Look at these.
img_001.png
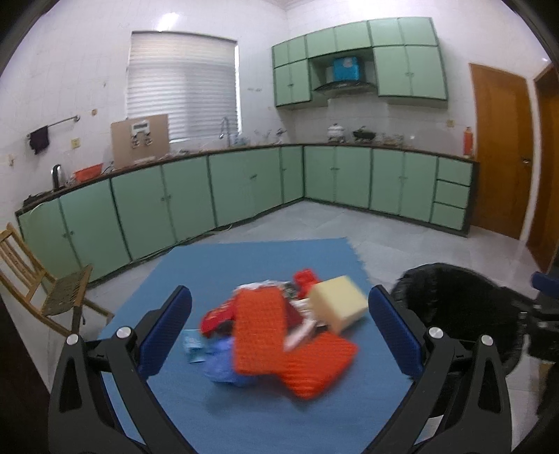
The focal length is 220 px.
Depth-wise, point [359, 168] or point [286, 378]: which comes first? point [286, 378]
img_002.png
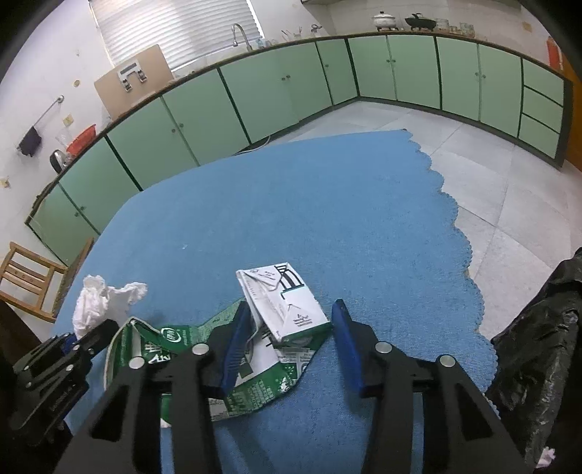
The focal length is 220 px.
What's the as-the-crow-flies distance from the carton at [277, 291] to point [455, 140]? 1.64 m
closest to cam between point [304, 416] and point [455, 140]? point [304, 416]
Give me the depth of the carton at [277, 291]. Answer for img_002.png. 0.12 m
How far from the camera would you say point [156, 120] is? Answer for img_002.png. 1.08 m
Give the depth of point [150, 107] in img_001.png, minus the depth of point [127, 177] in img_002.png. 0.48 m
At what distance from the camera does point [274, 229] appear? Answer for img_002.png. 0.18 m
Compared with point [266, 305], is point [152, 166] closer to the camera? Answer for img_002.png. no
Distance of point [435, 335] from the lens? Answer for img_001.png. 0.06 m
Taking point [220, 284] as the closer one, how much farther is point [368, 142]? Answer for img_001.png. 1.83 m
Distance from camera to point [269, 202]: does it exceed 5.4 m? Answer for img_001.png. no
